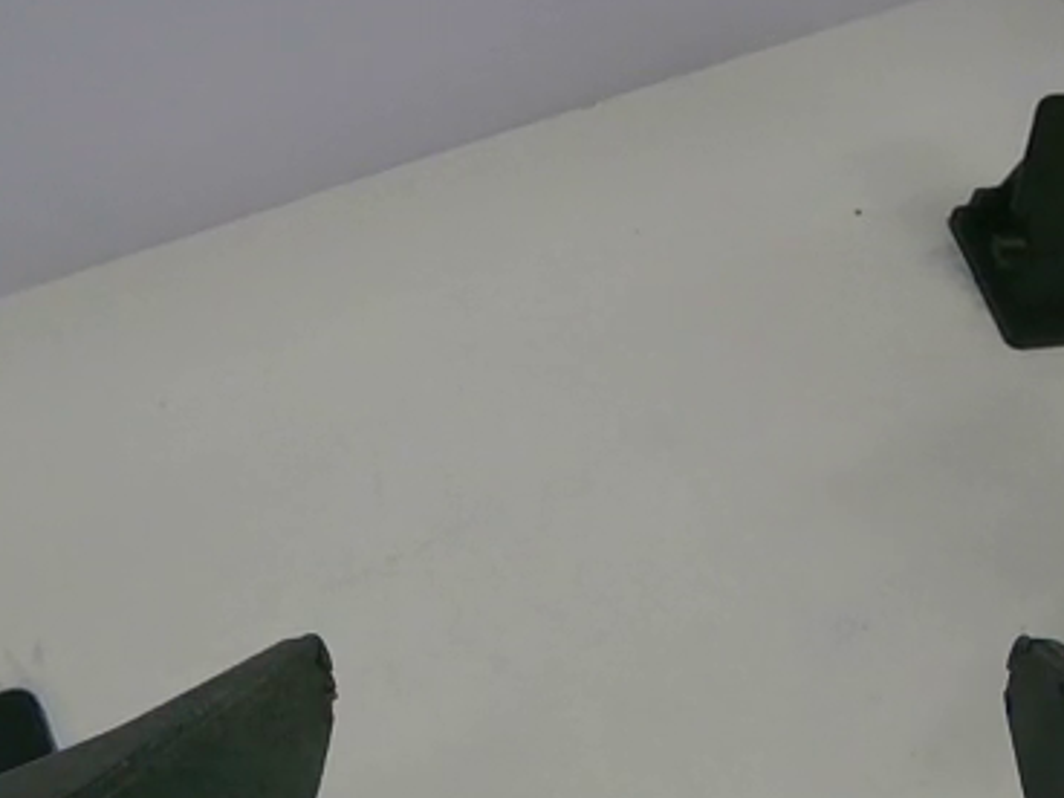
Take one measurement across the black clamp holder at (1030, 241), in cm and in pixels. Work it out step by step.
Actual size ≈ 13.5 cm
Edge pixels: (1022, 349), (1063, 98)
Size in pixels = √((1063 − 1022)² + (349 − 98)²) = 254 px
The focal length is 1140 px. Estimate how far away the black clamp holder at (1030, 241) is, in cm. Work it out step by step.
Depth = focal length × actual size / size in pixels = 1140 × 13.5 / 254 = 60.6 cm
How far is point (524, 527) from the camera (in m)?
0.55
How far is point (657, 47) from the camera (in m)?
0.73
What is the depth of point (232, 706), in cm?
11.8
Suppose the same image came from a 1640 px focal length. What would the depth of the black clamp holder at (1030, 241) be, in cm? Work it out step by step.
Depth = focal length × actual size / size in pixels = 1640 × 13.5 / 254 = 87.2 cm
